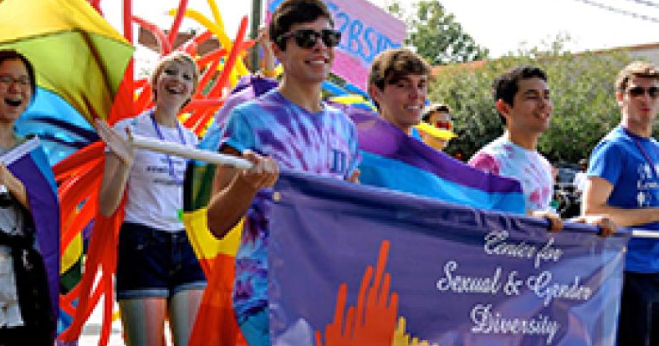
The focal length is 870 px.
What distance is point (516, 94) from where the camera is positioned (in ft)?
13.2

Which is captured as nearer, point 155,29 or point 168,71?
point 168,71

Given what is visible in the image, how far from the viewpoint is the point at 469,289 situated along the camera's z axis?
3.06 meters

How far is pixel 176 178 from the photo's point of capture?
163 inches

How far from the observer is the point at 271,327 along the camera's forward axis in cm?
250

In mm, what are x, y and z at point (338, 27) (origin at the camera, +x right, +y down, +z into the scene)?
(70, -1153, 6941)

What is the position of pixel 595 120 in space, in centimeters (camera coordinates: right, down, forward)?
(997, -195, 3267)

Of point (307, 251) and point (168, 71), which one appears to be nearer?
point (307, 251)

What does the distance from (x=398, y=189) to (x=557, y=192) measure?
14.7m

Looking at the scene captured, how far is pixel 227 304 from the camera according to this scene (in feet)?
10.6

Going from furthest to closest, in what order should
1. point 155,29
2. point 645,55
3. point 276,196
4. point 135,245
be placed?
point 645,55 → point 155,29 → point 135,245 → point 276,196

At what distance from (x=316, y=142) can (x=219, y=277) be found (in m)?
0.75

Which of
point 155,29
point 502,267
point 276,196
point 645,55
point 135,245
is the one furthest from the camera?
point 645,55

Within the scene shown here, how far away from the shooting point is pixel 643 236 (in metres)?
4.01

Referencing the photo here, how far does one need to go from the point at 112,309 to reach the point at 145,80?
1.58m

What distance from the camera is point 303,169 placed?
2.86 m

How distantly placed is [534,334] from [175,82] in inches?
81.6

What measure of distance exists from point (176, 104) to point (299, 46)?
145 cm

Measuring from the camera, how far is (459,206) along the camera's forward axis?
303 centimetres

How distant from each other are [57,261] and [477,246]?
1.64 meters

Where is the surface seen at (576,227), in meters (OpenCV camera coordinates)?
(1.01, 0.23, 3.57)

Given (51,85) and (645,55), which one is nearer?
(51,85)

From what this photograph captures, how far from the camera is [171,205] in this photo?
4.09 metres
